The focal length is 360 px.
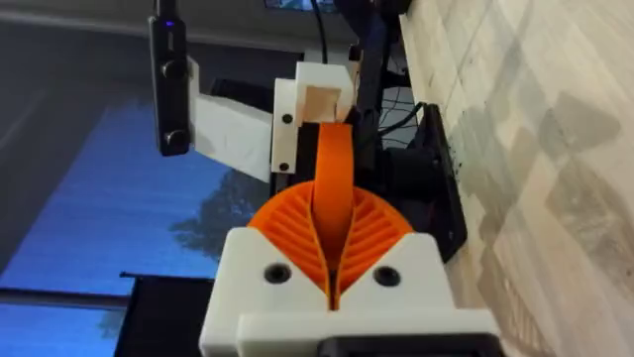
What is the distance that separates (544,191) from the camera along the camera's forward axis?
0.832ft

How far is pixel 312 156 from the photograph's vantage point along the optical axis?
0.28 metres

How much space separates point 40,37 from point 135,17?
2.831ft

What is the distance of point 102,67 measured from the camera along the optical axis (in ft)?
10.85

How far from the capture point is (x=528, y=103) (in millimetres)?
283

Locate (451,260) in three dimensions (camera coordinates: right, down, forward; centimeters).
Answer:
(13.9, 9.3, 38.9)

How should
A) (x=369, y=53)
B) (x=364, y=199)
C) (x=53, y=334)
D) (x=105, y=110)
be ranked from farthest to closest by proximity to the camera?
(x=105, y=110) → (x=53, y=334) → (x=369, y=53) → (x=364, y=199)

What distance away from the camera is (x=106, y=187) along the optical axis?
106.76 inches

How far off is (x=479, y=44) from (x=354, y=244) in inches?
12.06

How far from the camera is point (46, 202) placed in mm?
2591

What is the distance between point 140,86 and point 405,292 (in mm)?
3637

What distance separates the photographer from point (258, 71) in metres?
3.63

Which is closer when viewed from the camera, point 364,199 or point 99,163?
point 364,199

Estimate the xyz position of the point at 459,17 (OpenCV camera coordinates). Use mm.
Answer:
(164, -186, 433)

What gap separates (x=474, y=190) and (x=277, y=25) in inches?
147.92

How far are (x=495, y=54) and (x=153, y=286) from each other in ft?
6.23

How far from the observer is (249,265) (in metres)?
0.14

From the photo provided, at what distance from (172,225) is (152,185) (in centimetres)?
37.9

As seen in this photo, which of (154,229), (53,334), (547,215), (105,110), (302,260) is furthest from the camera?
(105,110)

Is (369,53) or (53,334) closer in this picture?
(369,53)

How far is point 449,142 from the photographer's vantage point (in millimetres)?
428

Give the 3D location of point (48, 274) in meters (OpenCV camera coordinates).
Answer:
(-1.765, 0.652, 2.336)
